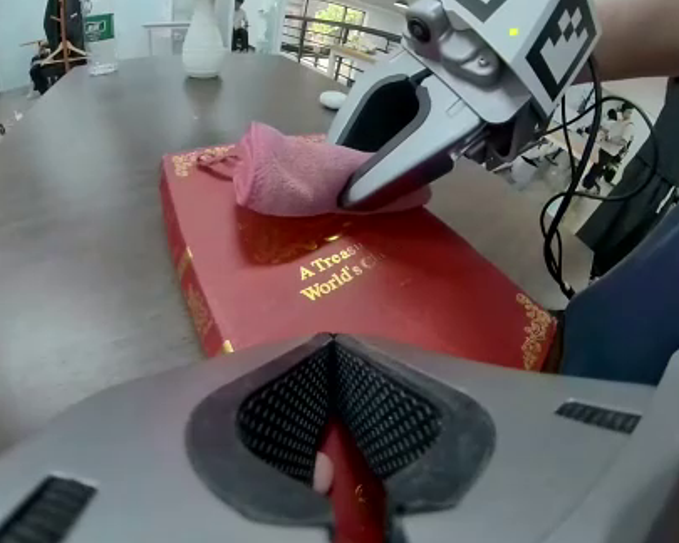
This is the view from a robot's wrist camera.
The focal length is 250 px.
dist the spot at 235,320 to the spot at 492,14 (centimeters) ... 18.6
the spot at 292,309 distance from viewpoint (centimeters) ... 12.5
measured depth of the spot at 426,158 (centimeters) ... 12.8
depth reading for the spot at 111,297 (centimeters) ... 14.0
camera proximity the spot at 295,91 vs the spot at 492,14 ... spot at 492,14
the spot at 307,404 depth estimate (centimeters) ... 10.2
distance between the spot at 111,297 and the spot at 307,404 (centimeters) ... 14.8
